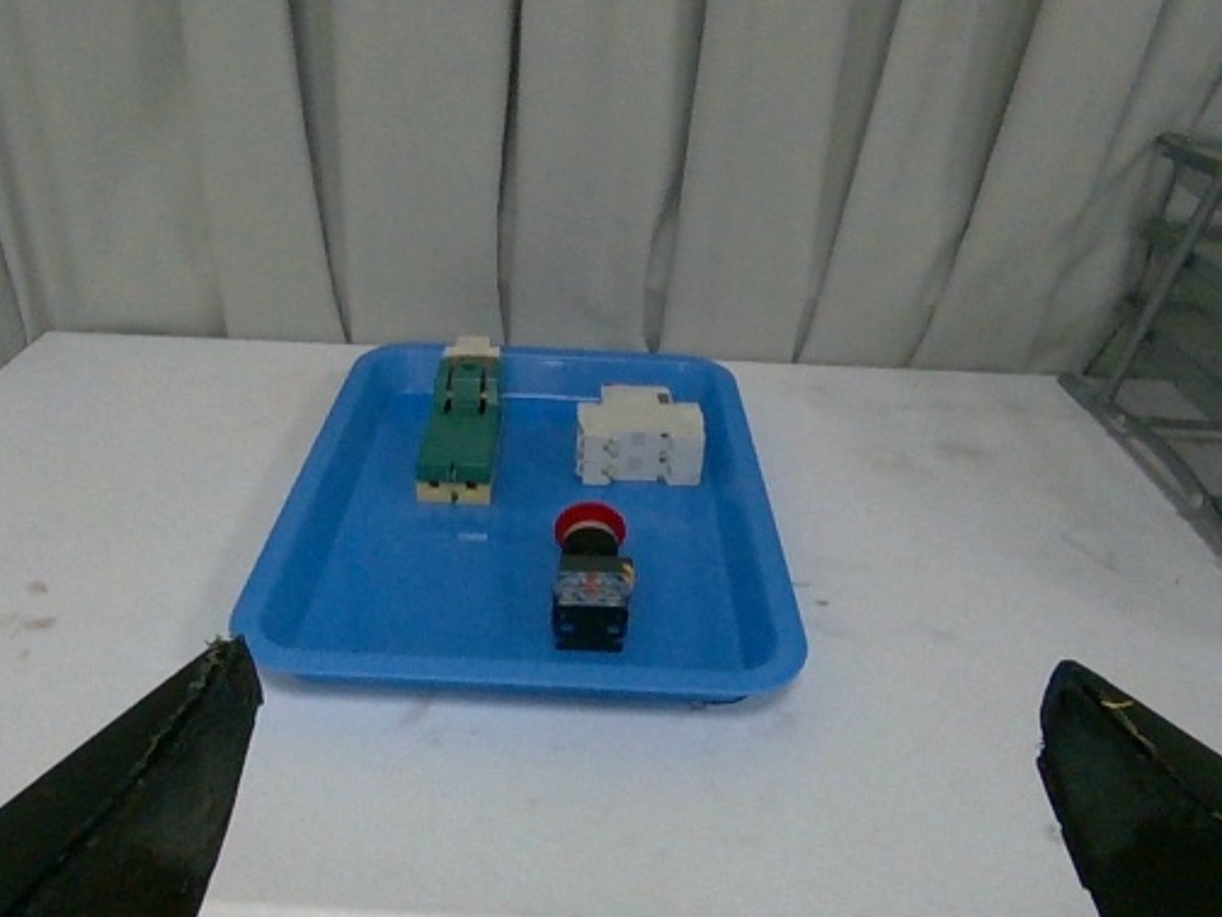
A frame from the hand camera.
Q: Estimate the green terminal block located at (457, 459)'s real width, not how big it looks in the image. No need to be exact.
A: ~43 mm
Q: I need to know which of the rack located at (1184, 391) and the blue tray located at (381, 585) is farther from the camera.
A: The rack
Q: Before I do anything, I need to know how wide the white component located at (638, 435) is. No need to be exact.
A: ~77 mm
Q: I'd like the distance from the camera to the white component located at (638, 435). No need to be exact.
A: ~591 mm
